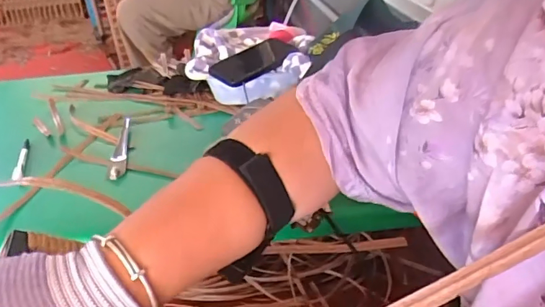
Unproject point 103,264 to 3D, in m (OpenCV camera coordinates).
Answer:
(-0.103, 0.068, 0.277)

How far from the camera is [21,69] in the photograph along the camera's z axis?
2.210 m

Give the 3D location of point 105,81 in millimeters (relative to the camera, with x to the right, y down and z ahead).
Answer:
(-349, -150, 949)

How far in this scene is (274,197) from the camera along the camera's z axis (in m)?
0.329

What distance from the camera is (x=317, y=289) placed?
1031 mm

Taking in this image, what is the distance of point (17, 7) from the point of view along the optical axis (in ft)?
8.264

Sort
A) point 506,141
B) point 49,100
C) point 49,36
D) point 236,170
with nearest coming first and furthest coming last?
point 506,141 → point 236,170 → point 49,100 → point 49,36

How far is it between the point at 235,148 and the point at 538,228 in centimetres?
19.6

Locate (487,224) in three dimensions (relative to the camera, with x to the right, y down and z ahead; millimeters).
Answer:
(126, 42, 266)

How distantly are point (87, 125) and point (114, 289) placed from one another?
0.588m

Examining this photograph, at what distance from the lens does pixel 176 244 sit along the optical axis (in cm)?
28.7

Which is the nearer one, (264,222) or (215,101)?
(264,222)

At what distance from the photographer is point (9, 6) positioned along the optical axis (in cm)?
249.2

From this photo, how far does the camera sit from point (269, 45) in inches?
31.72

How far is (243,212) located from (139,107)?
1.975 feet

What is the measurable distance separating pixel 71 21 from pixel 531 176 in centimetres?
273.9

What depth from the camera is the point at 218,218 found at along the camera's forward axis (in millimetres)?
300

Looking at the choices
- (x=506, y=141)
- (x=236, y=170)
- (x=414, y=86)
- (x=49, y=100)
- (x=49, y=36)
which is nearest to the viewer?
(x=506, y=141)

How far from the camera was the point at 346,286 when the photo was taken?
103.6cm

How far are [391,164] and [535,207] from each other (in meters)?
0.091

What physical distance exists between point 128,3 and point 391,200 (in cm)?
135.7

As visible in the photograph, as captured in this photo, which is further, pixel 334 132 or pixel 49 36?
pixel 49 36

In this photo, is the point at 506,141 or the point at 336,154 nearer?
the point at 506,141
